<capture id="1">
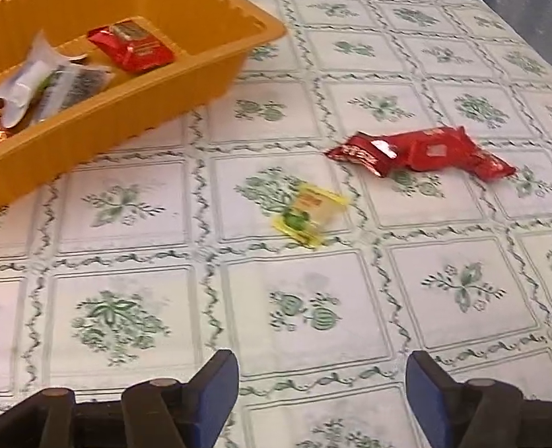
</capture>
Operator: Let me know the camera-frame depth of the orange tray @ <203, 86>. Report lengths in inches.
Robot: About 14 inches.
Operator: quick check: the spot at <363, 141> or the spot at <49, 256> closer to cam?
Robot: The spot at <49, 256>.
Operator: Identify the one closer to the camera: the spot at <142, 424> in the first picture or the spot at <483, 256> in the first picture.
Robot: The spot at <142, 424> in the first picture.
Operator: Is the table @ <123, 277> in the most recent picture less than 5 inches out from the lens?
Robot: Nope.
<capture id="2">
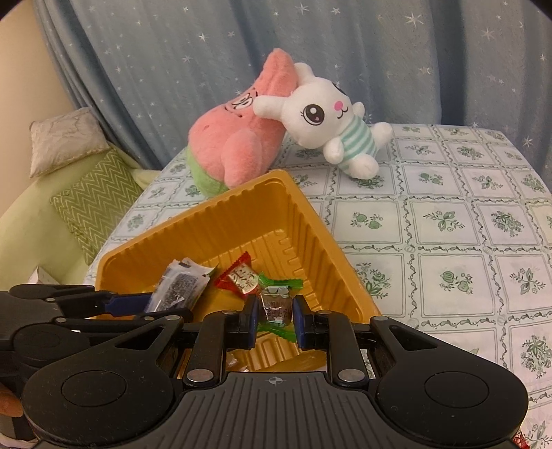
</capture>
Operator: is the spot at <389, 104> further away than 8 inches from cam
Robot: Yep.
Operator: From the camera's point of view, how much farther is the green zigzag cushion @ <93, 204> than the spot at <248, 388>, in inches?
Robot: About 34 inches.
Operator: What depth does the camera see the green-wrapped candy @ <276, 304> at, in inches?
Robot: About 5 inches.
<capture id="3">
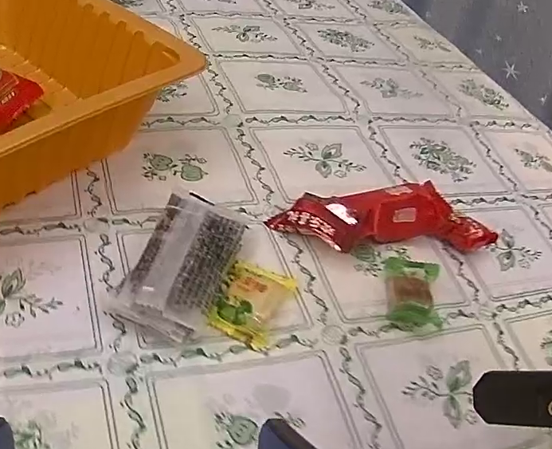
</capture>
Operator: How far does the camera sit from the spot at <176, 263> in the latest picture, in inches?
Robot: About 10 inches.
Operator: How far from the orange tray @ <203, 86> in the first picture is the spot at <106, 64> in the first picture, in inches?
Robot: About 4 inches.
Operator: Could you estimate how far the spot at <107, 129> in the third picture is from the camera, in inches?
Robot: About 12 inches.
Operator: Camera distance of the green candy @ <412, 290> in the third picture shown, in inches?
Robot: About 12 inches.
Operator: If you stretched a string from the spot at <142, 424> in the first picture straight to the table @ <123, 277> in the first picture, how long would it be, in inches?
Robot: About 8 inches.
